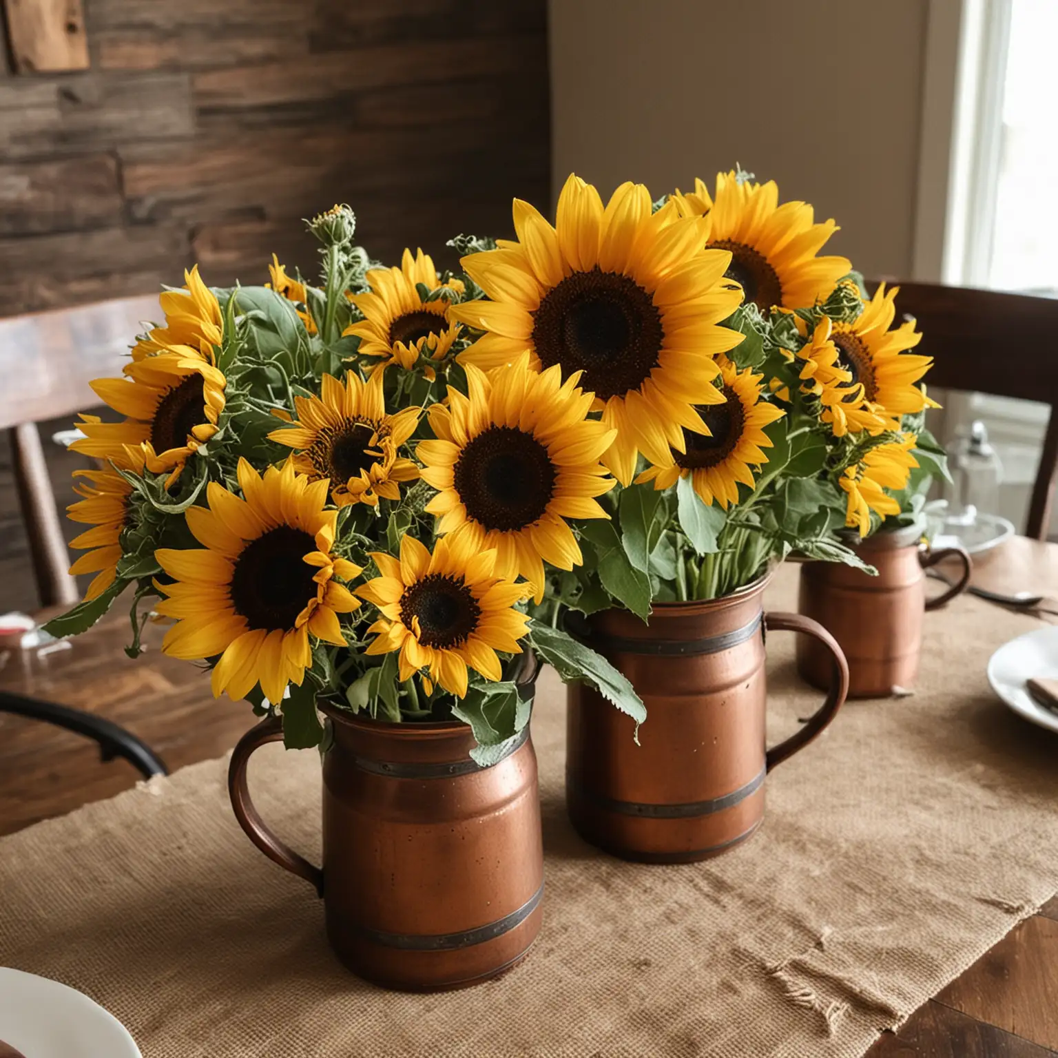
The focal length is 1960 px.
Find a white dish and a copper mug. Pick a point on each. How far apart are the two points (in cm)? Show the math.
White dish: at (966, 534), depth: about 190.4 cm
Copper mug: at (417, 851), depth: about 111.8 cm
Difference across the image: about 51.9 cm
Depth difference = 190.4 - 111.8 = 78.6 cm
Total distance = sqrt(difference across the image^2 + depth difference^2) = sqrt(51.9^2 + 78.6^2) = 94.2 cm
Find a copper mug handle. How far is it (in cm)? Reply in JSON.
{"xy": [251, 811], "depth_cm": 116.2}
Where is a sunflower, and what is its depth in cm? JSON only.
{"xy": [609, 311], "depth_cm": 109.2}
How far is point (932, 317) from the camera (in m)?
2.20
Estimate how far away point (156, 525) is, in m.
1.08
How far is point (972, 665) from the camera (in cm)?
156.8
